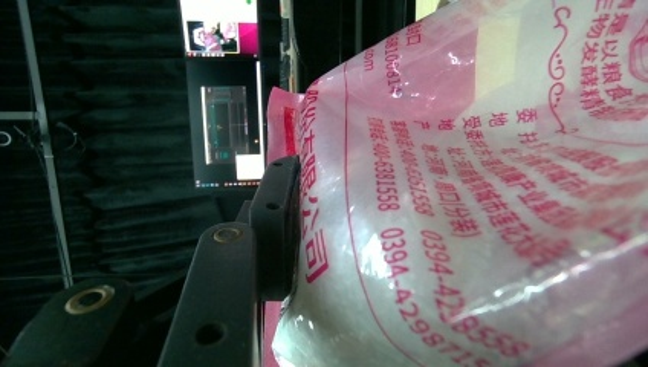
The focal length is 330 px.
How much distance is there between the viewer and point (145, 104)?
2.051 meters

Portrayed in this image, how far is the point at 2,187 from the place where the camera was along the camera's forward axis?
2042mm

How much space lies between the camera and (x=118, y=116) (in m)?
2.048

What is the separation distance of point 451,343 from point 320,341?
0.097 ft

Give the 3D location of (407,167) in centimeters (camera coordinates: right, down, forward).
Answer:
(2.3, -0.5, 9.3)

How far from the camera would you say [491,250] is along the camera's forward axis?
0.071 meters

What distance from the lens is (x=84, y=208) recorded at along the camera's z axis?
2.121 meters

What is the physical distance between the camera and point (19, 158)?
6.629 ft

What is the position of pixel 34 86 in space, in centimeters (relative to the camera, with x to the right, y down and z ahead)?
(-171.3, -57.6, 194.7)

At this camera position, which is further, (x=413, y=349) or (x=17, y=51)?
(x=17, y=51)

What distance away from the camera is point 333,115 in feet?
0.402

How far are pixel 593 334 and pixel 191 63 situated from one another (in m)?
2.007

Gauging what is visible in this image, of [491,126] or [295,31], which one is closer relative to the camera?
[491,126]

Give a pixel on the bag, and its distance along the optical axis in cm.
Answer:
(473, 190), 8.7 cm

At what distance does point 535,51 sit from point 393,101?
58 mm

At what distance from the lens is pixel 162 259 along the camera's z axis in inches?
87.92

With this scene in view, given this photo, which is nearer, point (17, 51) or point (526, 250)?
point (526, 250)

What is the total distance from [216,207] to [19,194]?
1.203m
